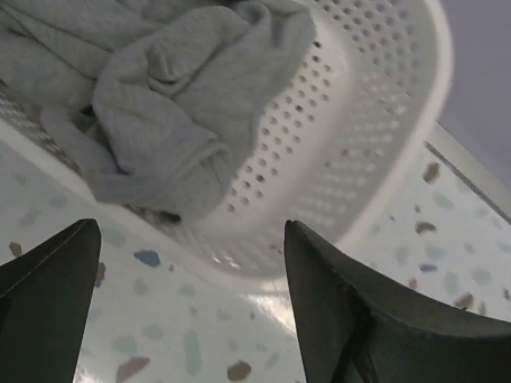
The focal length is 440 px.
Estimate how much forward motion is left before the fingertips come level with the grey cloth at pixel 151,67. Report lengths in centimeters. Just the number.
13.2
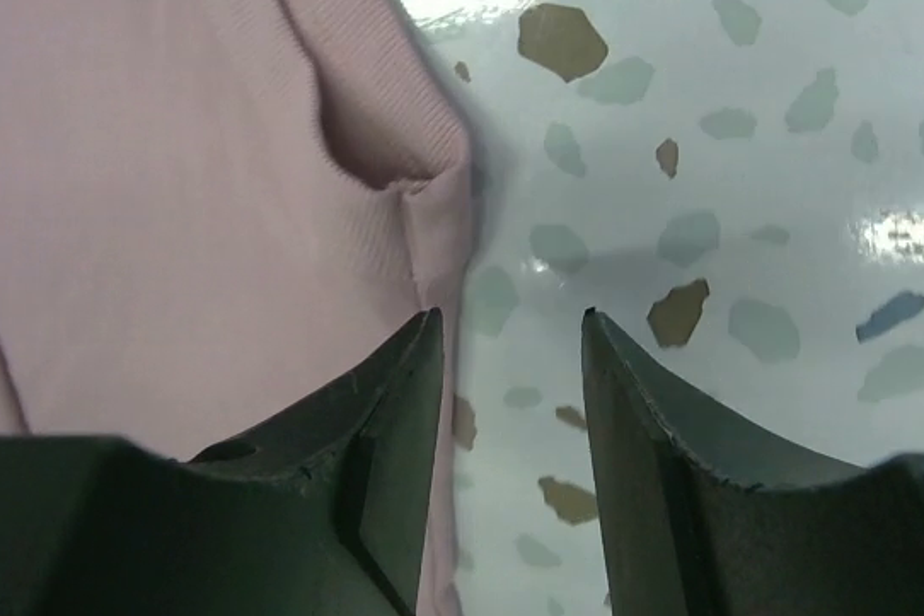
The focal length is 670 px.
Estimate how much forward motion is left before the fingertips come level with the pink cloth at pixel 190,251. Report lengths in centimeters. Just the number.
5.1
